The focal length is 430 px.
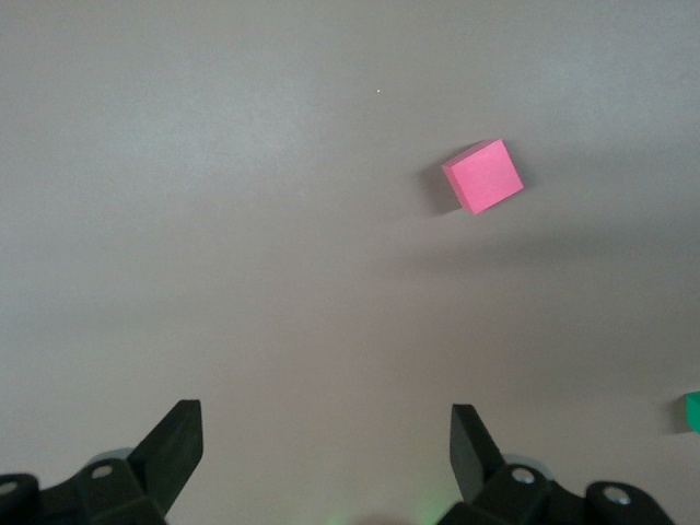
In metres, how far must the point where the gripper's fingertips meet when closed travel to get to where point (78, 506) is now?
0.086

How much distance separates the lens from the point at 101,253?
55.7 cm

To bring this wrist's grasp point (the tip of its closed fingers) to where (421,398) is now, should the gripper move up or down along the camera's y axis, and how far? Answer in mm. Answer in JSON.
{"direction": "down", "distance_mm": 122}

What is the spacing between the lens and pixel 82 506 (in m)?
0.094

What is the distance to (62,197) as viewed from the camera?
53.9 cm

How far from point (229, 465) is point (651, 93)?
74.2cm

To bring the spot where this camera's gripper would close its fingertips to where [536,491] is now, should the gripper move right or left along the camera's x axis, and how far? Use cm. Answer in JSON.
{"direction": "right", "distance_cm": 5.3}

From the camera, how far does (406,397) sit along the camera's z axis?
59.4 cm

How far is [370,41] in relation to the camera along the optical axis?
1.559 feet

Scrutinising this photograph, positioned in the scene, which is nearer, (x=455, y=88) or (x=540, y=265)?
(x=455, y=88)

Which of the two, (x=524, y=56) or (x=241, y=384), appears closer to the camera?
(x=524, y=56)

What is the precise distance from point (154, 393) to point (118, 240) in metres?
0.227

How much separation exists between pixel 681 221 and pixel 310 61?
0.486 m

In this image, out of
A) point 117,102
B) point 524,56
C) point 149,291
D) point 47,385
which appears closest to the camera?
point 524,56

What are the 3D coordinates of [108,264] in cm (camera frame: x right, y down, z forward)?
(-32.6, -0.4, 56.1)

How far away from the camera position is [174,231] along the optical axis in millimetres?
545

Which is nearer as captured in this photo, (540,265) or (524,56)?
(524,56)

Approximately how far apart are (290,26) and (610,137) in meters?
0.391

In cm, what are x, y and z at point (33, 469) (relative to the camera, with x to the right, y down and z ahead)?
(-50.0, 31.7, 65.8)

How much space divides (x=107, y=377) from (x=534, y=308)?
23.73 inches

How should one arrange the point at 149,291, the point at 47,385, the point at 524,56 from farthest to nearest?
the point at 47,385 → the point at 149,291 → the point at 524,56

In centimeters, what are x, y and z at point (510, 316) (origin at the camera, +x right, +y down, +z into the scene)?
(20.6, 6.5, 55.5)

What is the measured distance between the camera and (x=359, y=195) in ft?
1.713

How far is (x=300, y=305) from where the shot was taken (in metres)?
0.564

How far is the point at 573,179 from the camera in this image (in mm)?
505

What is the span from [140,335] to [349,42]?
468 millimetres

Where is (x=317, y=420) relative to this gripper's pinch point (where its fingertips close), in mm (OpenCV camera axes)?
(-41, 159, 446)
